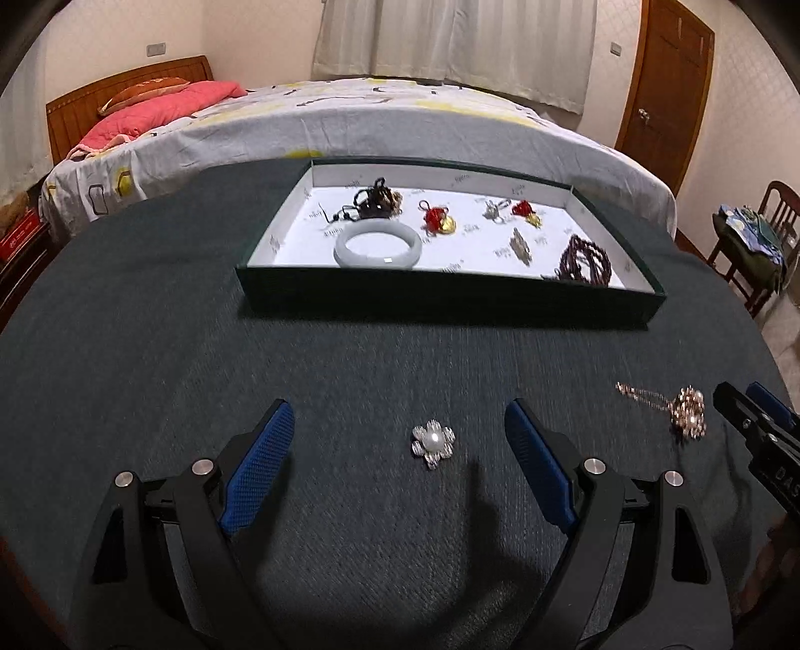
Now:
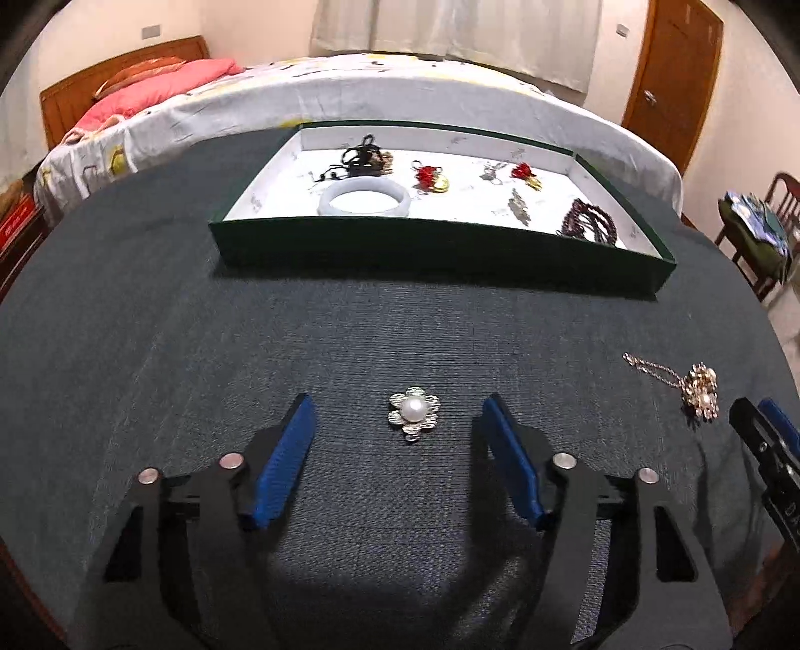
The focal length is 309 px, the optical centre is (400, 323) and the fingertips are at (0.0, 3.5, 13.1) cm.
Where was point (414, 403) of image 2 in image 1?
[433, 435]
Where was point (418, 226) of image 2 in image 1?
[430, 277]
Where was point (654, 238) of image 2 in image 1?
[646, 271]
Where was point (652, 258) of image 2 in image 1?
[643, 294]
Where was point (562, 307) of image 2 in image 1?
[560, 343]
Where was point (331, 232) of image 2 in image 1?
[352, 281]
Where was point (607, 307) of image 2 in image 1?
[602, 341]
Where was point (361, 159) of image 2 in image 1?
[372, 200]
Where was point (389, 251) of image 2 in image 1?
[404, 298]
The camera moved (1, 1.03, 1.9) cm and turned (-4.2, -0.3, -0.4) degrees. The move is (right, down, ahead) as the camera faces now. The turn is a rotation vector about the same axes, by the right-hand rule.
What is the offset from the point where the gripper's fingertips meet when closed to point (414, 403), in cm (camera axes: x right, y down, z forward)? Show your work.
Match in image 1: (433, 435)
Lens distortion: small
Corrected for the turn = (433, 435) rotated by (4.2, 0.3, 0.4) degrees = (433, 410)
Parallax in x = 433 - 414 = 19 px
Pixels from centre = 433 - 400 = 33 px
Depth = (focal length × move right - pixels from centre × move ahead) / parallax = (309 × 1 - 33 × 1.9) / 19 = (309 - 62.7) / 19 = 246.3 / 19 = 13.0 cm
Right of the camera = (x - centre x) × depth / focal length = (414 - 400) × 13.0 / 309 = 0.6 cm
Down from the camera = (y - centre y) × depth / focal length = (403 - 323) × 13.0 / 309 = 3.4 cm
Offset = (right, down, depth) - fingertips = (0.6, 3.4, 13.0) - (0.0, 3.5, 13.1) = (0.6, -0.1, -0.1) cm
Would the fingertips close on that exact spot? yes
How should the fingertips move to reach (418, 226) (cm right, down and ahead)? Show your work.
Match in image 1: (430, 277)
Lens distortion: too large to triangulate
Depth by eye ≈ 15.2 cm
Right of the camera = (x - centre x) × depth / focal length = (418 - 400) × 15.2 / 309 = 0.9 cm
Down from the camera = (y - centre y) × depth / focal length = (226 - 323) × 15.2 / 309 = -4.8 cm
Offset = (right, down, depth) - fingertips = (0.9, -4.8, 15.2) - (0.0, 3.5, 13.1) = (0.9, -8.3, 2.1) cm
Would the fingertips close on that exact spot? no
